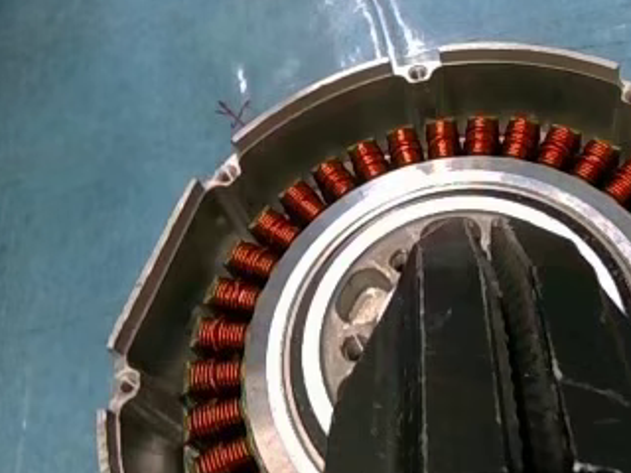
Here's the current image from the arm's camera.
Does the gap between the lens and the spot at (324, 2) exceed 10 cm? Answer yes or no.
yes
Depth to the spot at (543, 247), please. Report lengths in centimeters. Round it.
roughly 9 cm
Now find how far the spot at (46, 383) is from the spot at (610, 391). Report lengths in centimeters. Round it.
roughly 12 cm
